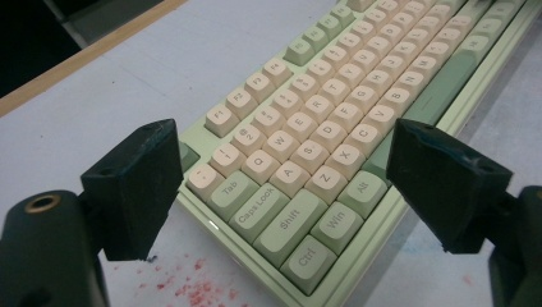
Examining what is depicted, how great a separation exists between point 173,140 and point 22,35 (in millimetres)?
1706

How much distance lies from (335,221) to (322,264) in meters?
0.021

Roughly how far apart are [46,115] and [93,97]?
5.3cm

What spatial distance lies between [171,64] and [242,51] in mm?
81

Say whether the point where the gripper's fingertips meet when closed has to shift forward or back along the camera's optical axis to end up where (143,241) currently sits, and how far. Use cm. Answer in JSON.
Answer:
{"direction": "back", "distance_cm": 3.1}

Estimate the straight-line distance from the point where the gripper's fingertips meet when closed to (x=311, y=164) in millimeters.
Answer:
56

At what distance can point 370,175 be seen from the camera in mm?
148

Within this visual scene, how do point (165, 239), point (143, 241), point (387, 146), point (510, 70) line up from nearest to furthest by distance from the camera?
1. point (143, 241)
2. point (387, 146)
3. point (165, 239)
4. point (510, 70)

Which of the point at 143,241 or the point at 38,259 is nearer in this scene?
the point at 38,259

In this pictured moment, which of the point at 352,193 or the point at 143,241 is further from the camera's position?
the point at 352,193

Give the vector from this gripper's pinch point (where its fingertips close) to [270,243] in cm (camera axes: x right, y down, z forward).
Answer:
(-0.5, 4.8, 2.8)

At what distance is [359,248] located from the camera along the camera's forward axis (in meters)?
0.134

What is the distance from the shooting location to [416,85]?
0.585ft

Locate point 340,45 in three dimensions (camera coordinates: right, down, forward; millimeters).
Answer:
(54, -84, 214)

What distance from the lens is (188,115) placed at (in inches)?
9.92

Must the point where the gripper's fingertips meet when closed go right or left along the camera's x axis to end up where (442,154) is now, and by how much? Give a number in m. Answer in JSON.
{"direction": "right", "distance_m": 0.044}

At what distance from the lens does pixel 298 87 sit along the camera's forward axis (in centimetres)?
19.1

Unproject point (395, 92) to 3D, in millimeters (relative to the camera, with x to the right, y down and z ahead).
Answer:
(80, -39, 178)

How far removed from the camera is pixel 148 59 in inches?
12.83

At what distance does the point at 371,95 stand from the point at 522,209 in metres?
0.128

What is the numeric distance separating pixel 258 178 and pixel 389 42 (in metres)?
0.145

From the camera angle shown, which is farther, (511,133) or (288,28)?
(288,28)

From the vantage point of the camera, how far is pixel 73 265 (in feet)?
0.166

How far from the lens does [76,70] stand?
0.367 m

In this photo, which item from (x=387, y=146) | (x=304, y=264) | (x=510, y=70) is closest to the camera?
(x=304, y=264)

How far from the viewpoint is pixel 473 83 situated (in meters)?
0.181

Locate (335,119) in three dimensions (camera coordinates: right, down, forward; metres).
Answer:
(0.041, -0.022, 0.176)
